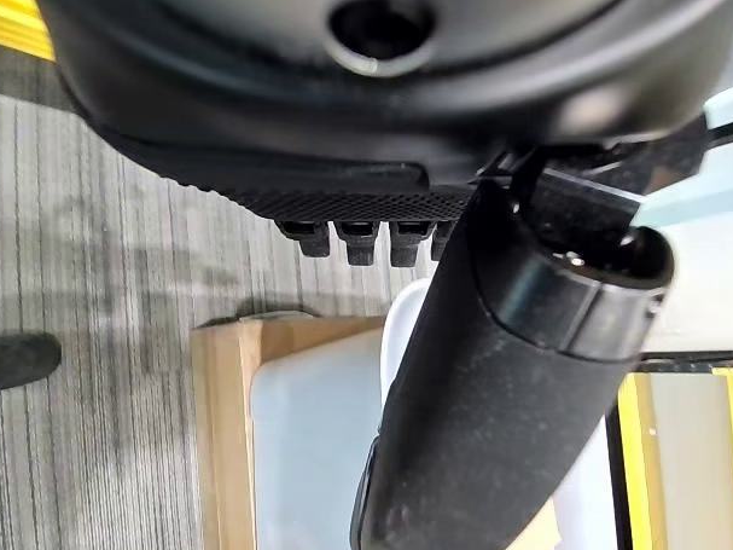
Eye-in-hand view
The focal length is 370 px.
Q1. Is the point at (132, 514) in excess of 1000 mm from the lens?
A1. no

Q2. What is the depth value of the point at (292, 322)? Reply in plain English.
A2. 503 mm or so.

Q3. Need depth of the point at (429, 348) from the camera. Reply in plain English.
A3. The camera is 75 mm from the point at (429, 348).

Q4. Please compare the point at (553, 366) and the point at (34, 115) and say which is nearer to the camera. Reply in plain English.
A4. The point at (553, 366) is closer to the camera.

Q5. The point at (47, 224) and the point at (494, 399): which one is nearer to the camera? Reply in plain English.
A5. Closer: the point at (494, 399)

